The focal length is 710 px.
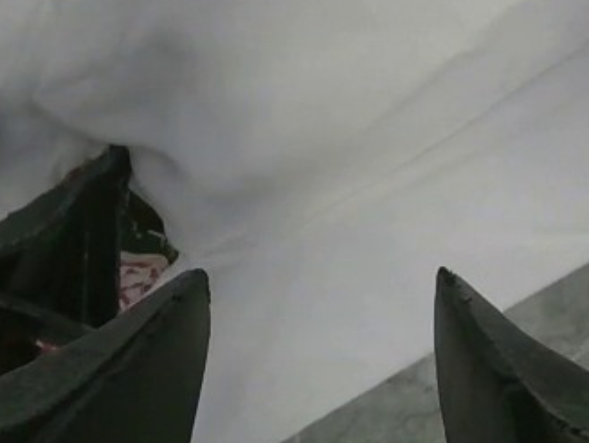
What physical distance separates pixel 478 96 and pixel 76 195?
0.150m

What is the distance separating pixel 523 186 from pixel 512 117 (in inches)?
1.00

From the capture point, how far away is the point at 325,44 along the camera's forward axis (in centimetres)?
25.4

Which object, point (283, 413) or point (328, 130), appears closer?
point (328, 130)

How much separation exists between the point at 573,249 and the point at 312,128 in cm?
10.6

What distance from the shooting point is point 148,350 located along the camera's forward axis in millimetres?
106

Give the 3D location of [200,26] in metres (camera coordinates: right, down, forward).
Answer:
(-0.035, -0.074, 0.270)

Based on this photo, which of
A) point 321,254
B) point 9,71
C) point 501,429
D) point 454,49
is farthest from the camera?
point 9,71

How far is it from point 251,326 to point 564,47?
0.181 m

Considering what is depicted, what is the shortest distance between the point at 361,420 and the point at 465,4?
191 mm

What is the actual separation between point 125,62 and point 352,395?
0.570ft

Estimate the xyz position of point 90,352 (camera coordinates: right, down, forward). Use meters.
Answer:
(-0.028, 0.018, 0.101)

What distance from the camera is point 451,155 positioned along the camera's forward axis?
253 mm

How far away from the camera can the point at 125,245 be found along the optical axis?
1.045 ft

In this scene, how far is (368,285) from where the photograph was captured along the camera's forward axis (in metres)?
0.291

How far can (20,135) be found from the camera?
32.9 centimetres

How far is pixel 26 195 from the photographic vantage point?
0.344 meters

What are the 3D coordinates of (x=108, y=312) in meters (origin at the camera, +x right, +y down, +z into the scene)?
(-0.073, 0.036, 0.288)

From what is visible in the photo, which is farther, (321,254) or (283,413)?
(283,413)

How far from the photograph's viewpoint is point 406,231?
27.3cm

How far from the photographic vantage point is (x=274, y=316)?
12.50 inches

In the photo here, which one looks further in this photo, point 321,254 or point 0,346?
point 321,254

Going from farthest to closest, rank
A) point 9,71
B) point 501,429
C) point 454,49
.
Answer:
1. point 9,71
2. point 454,49
3. point 501,429
